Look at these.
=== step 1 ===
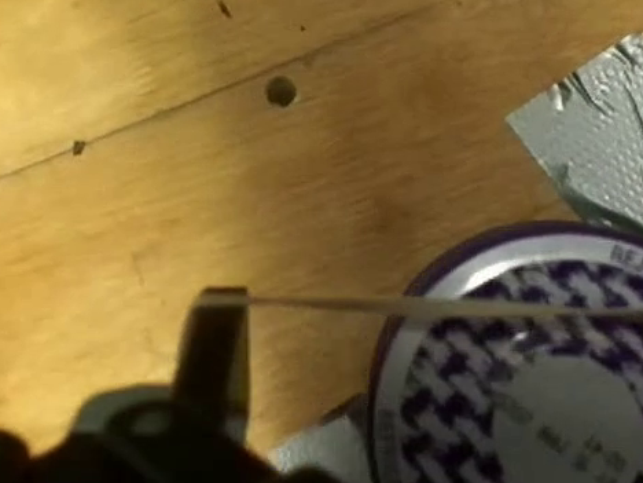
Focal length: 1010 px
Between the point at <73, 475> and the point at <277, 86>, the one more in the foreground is the point at <73, 475>.
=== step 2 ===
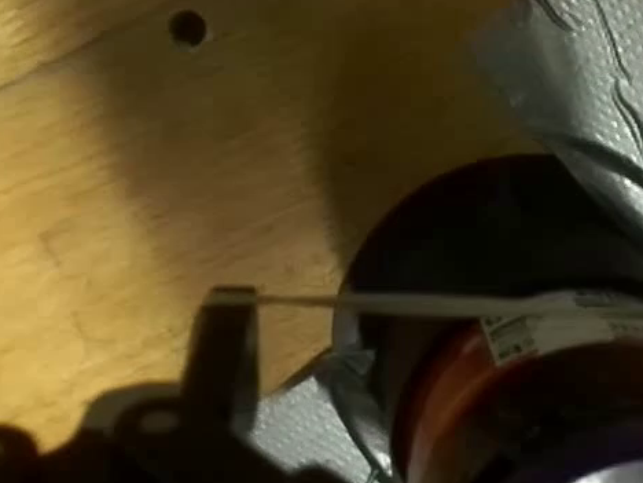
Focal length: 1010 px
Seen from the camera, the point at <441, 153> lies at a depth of 27 centimetres.
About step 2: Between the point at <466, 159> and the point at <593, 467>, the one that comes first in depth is the point at <593, 467>.
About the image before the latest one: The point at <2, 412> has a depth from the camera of 32 centimetres.
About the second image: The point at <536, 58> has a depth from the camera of 26 centimetres.
